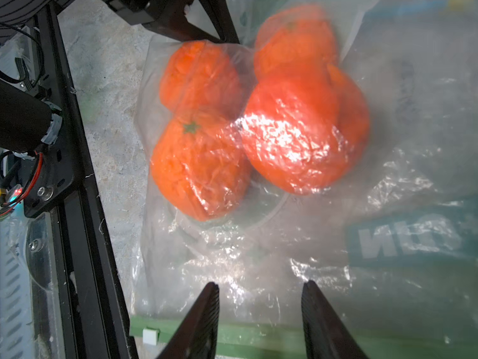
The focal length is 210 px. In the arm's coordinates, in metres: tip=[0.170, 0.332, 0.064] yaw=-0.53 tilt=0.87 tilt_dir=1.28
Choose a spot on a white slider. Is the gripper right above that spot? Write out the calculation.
White slider: pixel (151, 335)
Going straight down, the gripper lands at: (278, 282)
Error right in the picture ~ -0.092 m
Error up in the picture ~ -0.034 m
Picture right, in the arm's axes = (cos(yaw), sin(yaw)) = (cos(-0.53), sin(-0.53)) = (0.863, -0.506)
Picture up, in the arm's axes = (-sin(yaw), cos(yaw)) = (0.506, 0.863)
Move = error right * picture right + error up * picture up = -0.092 * (0.863, -0.506) + (-0.034) * (0.506, 0.863) = (-0.097, 0.017) m
New position = tip + move = (0.170, 0.332) + (-0.097, 0.017) = (0.073, 0.349) m
Length of the move = sqrt((-0.097)**2 + 0.017**2) = 0.098 m
Lined up (within 0.02 m)? 0.098 >= 0.02, so no
